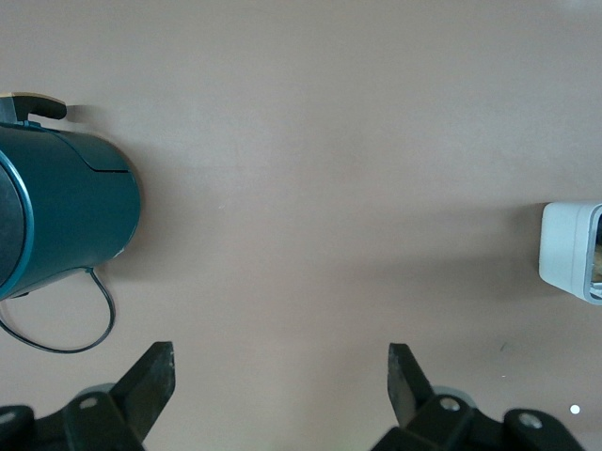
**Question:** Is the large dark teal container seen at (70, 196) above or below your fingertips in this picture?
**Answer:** above

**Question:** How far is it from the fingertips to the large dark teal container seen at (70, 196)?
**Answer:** 40.0 cm

